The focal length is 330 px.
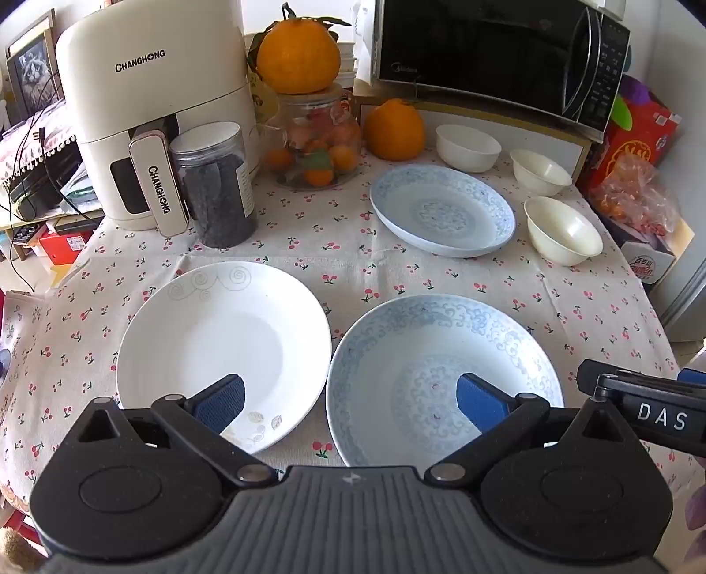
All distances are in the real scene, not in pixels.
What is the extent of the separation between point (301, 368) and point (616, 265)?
0.447 meters

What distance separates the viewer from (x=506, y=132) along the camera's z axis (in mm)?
509

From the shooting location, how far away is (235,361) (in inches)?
9.75

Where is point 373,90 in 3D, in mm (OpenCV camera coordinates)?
(42, -372, 499)

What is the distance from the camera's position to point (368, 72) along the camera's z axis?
0.428 metres

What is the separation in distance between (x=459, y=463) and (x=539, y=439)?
0.124 feet

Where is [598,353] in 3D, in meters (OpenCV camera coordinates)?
(0.257, 0.056, 0.265)

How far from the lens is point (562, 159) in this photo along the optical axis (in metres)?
0.533

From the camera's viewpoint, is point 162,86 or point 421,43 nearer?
point 162,86

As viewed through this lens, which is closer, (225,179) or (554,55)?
(225,179)

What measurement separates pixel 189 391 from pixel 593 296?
1.424ft

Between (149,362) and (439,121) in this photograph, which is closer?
(149,362)

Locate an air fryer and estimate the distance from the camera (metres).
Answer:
(150, 102), 0.241 metres

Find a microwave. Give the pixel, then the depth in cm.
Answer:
(499, 53), 36.8 cm

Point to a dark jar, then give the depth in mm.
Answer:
[216, 190], 288 mm

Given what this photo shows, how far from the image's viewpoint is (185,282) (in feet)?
0.894

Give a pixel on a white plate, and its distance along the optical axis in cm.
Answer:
[221, 345], 25.8 cm

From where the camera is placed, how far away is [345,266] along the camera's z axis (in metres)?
0.322

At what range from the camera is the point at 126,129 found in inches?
9.74

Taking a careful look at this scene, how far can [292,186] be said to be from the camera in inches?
16.13

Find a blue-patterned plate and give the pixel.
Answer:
(424, 353)

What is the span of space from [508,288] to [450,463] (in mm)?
297
